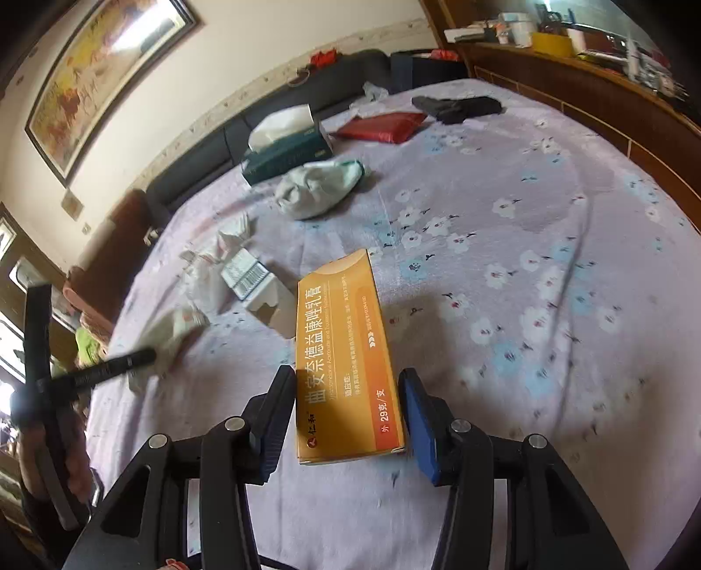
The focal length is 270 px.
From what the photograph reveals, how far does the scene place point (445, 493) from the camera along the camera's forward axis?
0.338 feet

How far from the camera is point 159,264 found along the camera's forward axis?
0.46 meters

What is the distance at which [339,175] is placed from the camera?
268mm

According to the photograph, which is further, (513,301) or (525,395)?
(513,301)

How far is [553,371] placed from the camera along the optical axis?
11.1 centimetres

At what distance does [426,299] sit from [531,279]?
7.4 cm

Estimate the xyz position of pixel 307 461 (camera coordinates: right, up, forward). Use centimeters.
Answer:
(-1.4, -5.8, 8.7)

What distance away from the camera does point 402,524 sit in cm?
10.1

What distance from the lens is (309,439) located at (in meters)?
0.09

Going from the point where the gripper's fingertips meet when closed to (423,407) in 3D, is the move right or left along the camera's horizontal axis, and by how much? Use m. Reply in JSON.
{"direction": "right", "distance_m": 0.024}

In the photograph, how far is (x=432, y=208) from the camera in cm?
21.9

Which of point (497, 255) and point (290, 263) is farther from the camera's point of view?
point (290, 263)

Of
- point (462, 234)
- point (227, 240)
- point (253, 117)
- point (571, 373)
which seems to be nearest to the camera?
point (571, 373)

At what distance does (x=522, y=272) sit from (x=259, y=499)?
0.23 metres

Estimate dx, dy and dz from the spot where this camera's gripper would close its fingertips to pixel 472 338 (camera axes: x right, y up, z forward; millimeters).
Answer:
(73, 16, 15)

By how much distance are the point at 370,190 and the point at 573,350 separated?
0.24m

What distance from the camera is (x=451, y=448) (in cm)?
6.5

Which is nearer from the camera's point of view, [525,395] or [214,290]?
[525,395]

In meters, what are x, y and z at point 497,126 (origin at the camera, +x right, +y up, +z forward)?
(0.205, 0.241, 0.262)

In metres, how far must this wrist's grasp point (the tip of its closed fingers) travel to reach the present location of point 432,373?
0.05

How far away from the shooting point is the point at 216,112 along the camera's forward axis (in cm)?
122.8

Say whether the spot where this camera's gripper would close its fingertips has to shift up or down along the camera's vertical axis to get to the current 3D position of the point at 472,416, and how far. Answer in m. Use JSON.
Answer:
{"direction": "down", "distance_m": 0.023}

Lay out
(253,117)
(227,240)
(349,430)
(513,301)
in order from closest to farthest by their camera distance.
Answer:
(349,430) < (513,301) < (227,240) < (253,117)

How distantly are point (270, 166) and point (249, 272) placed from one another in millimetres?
245

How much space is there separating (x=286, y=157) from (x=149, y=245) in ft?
5.56

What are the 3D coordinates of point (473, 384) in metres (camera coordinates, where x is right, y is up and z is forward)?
(0.070, -0.044, 0.130)

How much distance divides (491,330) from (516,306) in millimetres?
24
